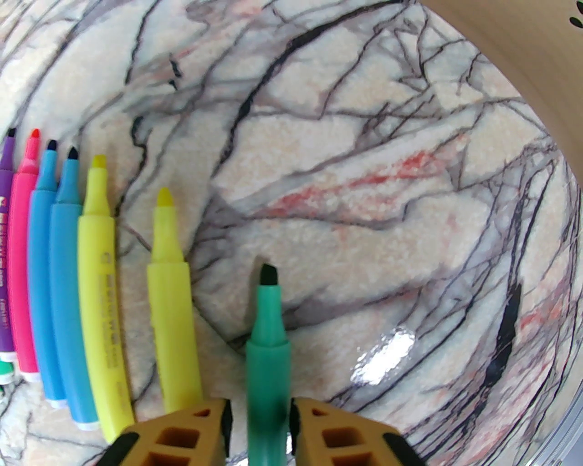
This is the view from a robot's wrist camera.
How far sideways, vertically and forward or back is the green pen seen at (267, 360) from the tool tip?
0.1 cm to the left, 0.7 cm up and 0.6 cm forward
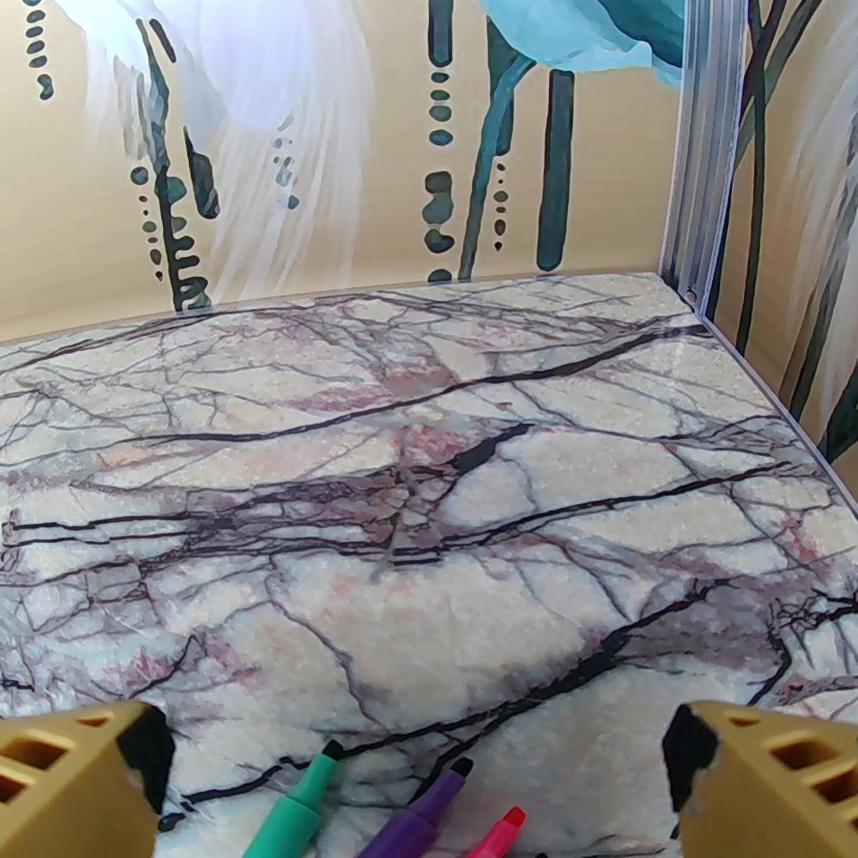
How far sideways, vertically and forward or back is the purple pen seen at (429, 809) from the tool tip?
0.0 cm to the left, 8.9 cm down and 1.9 cm forward
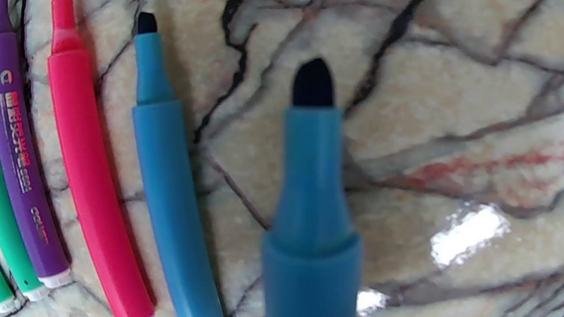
How far sideways, vertically and forward or back is the purple marker seen at (21, 167) from the tool tip?
10.7 cm to the left, 1.6 cm up and 3.0 cm forward
